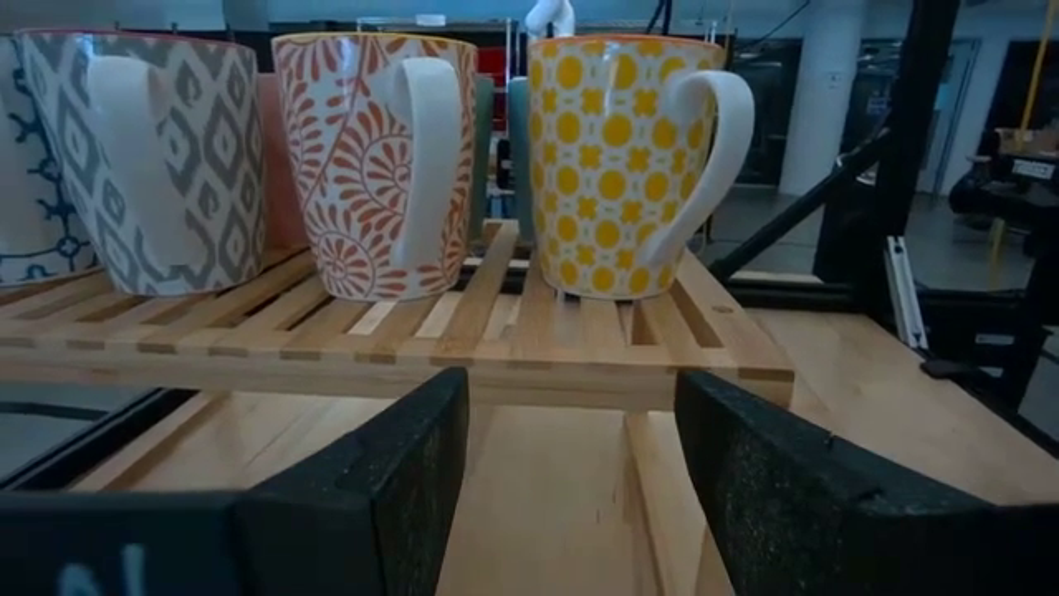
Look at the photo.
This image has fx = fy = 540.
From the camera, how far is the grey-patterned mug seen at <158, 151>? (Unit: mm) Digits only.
202
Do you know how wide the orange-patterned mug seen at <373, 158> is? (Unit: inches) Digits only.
2.9
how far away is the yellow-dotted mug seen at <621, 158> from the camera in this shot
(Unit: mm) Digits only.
208
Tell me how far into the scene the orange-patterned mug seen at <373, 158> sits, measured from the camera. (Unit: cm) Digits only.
20.6
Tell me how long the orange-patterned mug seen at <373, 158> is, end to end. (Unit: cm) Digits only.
10.4
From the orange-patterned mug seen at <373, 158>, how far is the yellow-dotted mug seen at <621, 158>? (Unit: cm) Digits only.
9.6
